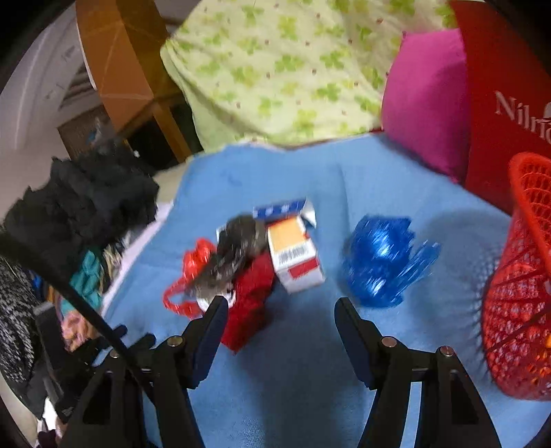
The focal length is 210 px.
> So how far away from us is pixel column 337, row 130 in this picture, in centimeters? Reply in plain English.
The camera sees pixel column 337, row 130 at a depth of 65.6 centimeters.
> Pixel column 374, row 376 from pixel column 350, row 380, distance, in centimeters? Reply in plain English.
The distance separating pixel column 374, row 376 and pixel column 350, row 380 is roughly 11.1 centimeters.
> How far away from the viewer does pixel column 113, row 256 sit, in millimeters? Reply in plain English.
The depth of pixel column 113, row 256 is 494 millimeters.
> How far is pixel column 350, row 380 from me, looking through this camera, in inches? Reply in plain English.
The depth of pixel column 350, row 380 is 5.8 inches.
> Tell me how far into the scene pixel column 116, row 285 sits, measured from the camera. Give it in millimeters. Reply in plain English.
Looking through the camera, pixel column 116, row 285 is about 430 millimeters away.
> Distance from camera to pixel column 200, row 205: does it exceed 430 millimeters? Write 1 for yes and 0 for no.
1
